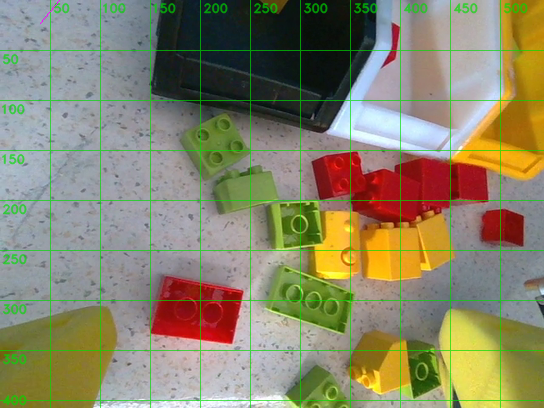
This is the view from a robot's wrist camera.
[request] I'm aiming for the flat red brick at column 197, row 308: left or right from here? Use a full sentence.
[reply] With the gripper as reference, the flat red brick at column 197, row 308 sits to the left.
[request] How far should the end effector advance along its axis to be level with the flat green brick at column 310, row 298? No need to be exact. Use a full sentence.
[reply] Moving straight along its axis, the tool tip reaches the level of the flat green brick at column 310, row 298 after 0.11 meters.
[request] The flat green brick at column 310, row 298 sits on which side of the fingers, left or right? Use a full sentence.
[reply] Aligning the TCP with the flat green brick at column 310, row 298 requires a shift to the right.
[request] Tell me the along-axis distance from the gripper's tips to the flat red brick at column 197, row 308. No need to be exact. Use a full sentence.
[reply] The forward distance from the fingertips along the gripper's pointing direction to the flat red brick at column 197, row 308 is 0.08 meters.
